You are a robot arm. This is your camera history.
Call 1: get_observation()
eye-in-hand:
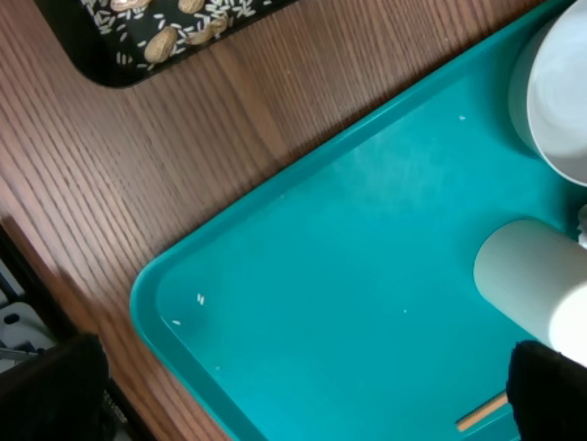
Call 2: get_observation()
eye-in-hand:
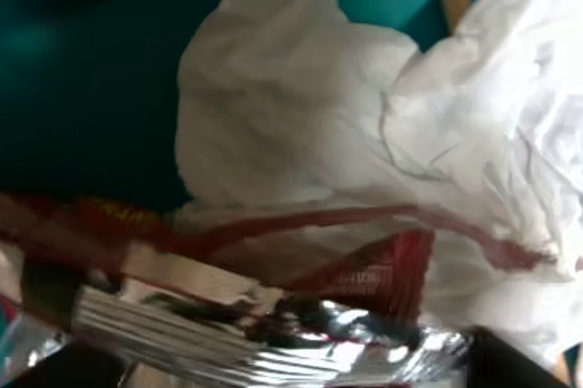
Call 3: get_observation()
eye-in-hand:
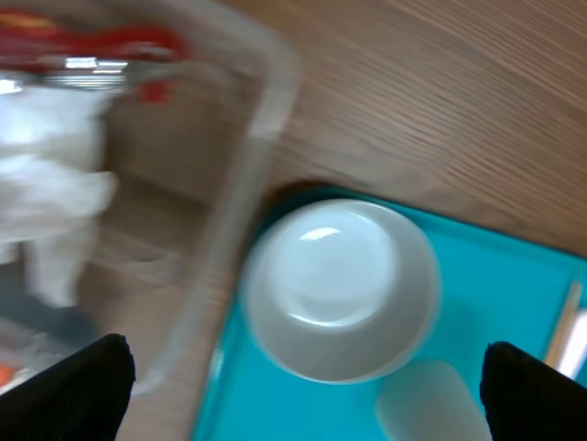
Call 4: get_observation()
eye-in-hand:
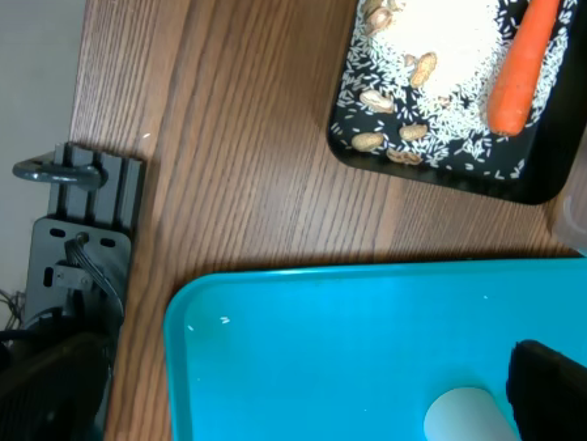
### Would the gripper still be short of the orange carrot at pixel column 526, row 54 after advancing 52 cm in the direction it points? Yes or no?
No

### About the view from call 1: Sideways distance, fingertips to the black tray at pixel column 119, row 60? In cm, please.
left: 12.0

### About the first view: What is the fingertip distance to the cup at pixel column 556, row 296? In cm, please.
20.9

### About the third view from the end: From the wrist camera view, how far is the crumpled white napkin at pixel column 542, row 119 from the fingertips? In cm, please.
6.2

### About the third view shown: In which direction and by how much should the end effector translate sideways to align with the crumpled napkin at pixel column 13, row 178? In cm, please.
left: 17.3

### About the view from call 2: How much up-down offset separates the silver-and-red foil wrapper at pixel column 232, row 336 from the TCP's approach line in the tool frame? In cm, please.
up: 1.3

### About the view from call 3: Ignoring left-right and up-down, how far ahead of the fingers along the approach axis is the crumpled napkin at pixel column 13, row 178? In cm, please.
15.8

